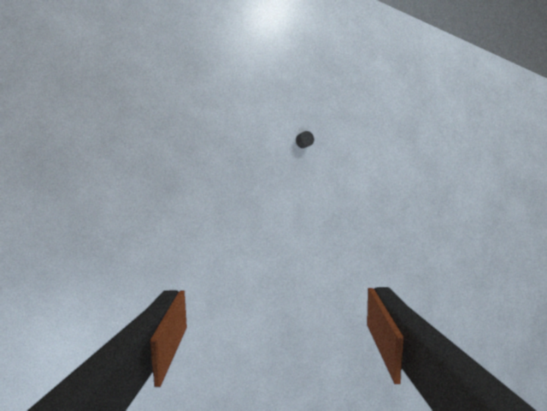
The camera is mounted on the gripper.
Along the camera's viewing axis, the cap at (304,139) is 513mm out.
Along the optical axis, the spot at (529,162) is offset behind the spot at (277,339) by 254mm.
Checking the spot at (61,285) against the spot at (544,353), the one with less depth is the spot at (61,285).
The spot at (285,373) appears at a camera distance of 489mm.
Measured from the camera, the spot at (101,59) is 427mm away.
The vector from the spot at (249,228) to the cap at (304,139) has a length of 133mm.
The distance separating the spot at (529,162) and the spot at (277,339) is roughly 585mm.
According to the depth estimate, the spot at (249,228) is 485mm from the camera.
